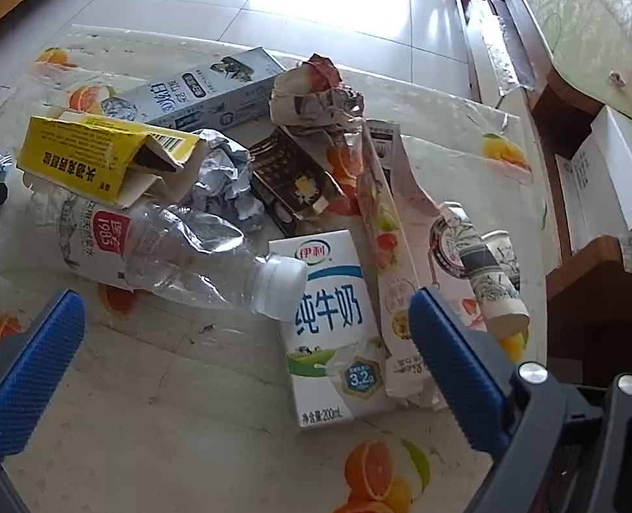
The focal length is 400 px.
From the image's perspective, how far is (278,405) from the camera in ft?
0.74

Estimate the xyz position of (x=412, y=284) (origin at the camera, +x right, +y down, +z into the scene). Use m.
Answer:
(0.048, 0.015, 0.195)

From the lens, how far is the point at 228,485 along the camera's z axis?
199mm

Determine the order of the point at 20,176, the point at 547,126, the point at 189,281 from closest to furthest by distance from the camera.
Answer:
1. the point at 189,281
2. the point at 20,176
3. the point at 547,126

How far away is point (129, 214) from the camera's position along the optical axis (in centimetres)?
18.2

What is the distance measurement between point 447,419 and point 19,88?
18.71 inches

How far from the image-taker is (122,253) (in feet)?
0.61

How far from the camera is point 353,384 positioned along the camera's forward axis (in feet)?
0.66

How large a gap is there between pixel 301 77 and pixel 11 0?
130.5 cm

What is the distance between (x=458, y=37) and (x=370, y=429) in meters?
1.45

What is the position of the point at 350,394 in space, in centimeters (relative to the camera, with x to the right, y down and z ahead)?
(2.0, 7.2, 19.7)

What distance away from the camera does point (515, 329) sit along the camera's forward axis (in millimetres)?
230

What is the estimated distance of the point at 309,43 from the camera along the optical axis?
1091 mm

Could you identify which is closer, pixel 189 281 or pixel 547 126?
pixel 189 281

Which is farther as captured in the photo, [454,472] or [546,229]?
[546,229]

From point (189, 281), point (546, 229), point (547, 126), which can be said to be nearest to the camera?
point (189, 281)

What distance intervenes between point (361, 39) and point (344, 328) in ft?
3.88

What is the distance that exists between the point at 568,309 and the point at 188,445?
569mm

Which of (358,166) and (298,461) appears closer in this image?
(298,461)

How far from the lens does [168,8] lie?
109.2cm

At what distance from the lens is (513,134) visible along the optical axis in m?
0.36

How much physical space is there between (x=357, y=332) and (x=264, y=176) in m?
0.13

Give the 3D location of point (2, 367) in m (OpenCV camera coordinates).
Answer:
(-0.067, 0.029, 0.066)
